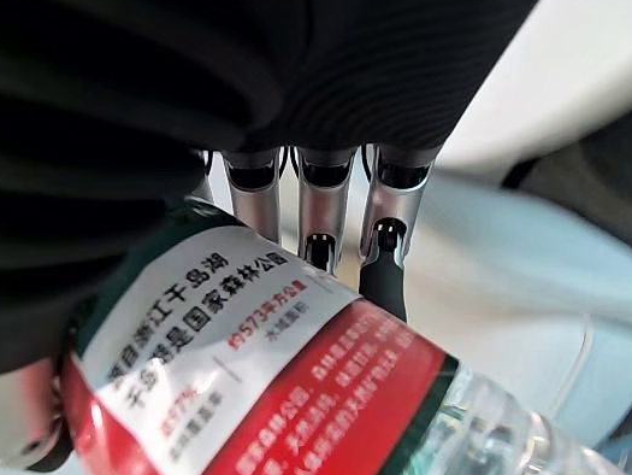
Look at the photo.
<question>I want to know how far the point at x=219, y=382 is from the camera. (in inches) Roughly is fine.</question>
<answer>It's about 2in away.</answer>
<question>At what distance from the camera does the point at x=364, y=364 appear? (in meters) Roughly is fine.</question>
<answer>0.06m.</answer>
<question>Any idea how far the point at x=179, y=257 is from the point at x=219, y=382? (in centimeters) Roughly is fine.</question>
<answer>Straight line: 3cm.</answer>
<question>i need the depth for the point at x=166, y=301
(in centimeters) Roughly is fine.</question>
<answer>Close to 7cm.</answer>
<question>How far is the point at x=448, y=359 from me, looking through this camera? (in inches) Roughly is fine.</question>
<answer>I'd estimate 3in.</answer>
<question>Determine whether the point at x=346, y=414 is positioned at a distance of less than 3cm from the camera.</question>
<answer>Nope.</answer>
